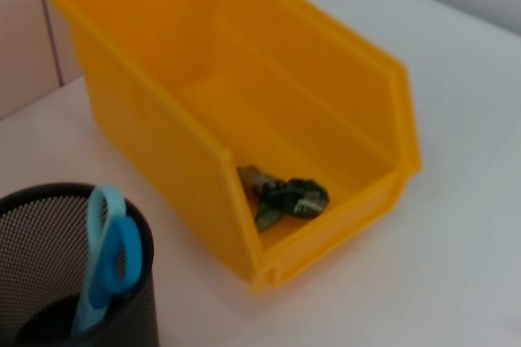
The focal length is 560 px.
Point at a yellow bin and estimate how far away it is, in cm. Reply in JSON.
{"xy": [217, 72], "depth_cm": 47.8}
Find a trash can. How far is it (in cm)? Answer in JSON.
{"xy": [42, 226], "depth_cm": 27.3}
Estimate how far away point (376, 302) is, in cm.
35.5
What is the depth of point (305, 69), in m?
0.392
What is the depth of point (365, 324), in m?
0.343
